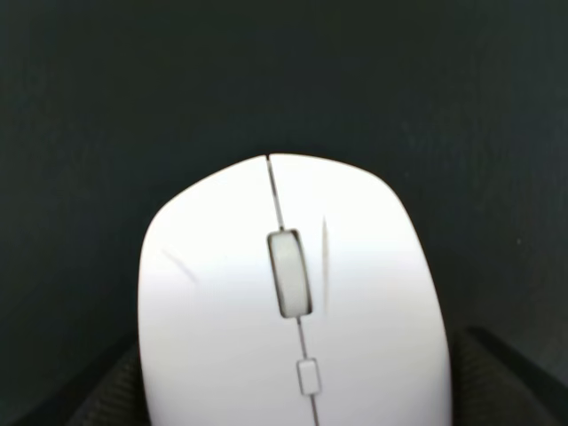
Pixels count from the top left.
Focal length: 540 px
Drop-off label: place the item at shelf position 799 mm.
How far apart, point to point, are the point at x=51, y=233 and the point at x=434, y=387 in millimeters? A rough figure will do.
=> Taking depth into account, the point at x=51, y=233 and the point at x=434, y=387 are 75 mm apart.
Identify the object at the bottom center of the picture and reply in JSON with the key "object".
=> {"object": "computer mouse"}
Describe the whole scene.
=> A white computer mouse with a light grey scroll wheel rests on a dark, plain surface. Its lower end is cut off by the bottom of the frame, and blurry dark shapes, likely the gripper's fingers, show at the lower left and right corners.
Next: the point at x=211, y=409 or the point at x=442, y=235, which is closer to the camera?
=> Of the point at x=211, y=409 and the point at x=442, y=235, nearest the camera position is the point at x=211, y=409.
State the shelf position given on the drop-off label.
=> 799 mm
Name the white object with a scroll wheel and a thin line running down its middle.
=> It is a computer mouse.
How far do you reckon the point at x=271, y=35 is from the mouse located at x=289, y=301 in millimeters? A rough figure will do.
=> The point at x=271, y=35 and the mouse located at x=289, y=301 sit about 50 mm from each other.
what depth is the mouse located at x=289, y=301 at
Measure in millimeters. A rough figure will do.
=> From the lens, the mouse located at x=289, y=301 is about 95 mm away.
